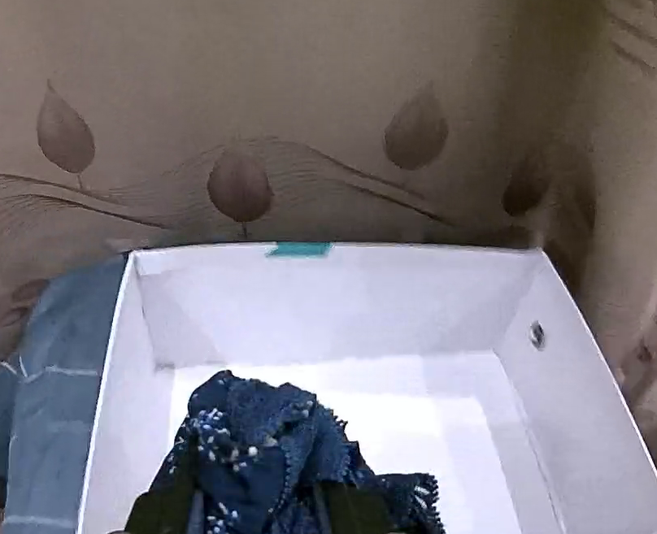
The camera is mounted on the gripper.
1. From the camera, how far is the point at (512, 502) in inches? Answer in a sentence.
The depth of the point at (512, 502) is 12.4 inches.
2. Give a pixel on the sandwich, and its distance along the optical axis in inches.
The camera can't see the sandwich from here.
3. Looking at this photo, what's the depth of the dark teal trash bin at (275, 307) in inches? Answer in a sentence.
The camera can't see the dark teal trash bin from here.
4. Find the open white box and give the pixel.
(615, 403)
5. I need to know: is the point at (619, 254) nearer the camera than the point at (124, 175) is?
Yes.
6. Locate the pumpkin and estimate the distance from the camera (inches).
I can't find the pumpkin in this picture.
7. Where in the image can you see a leaf-print curtain?
(184, 79)
